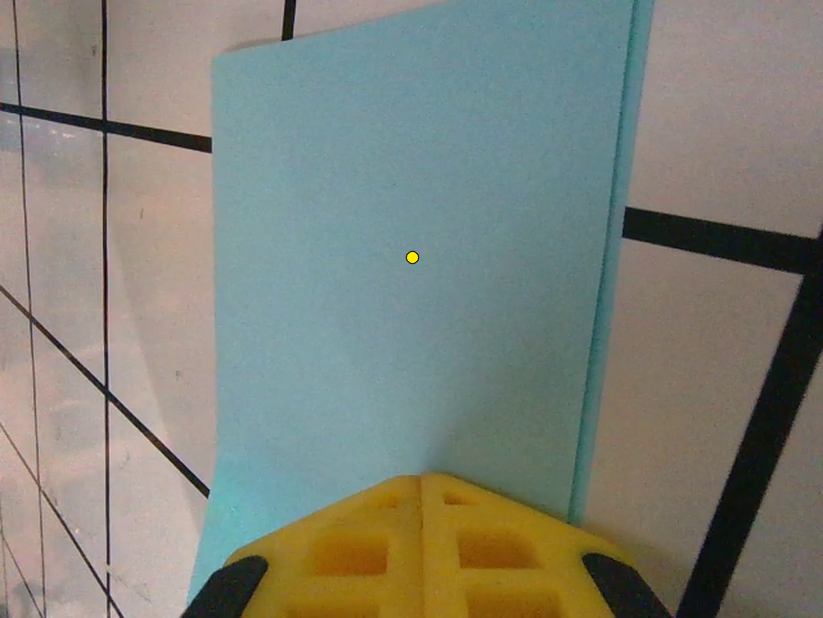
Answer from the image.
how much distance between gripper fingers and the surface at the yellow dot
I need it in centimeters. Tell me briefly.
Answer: About 4.5 cm.
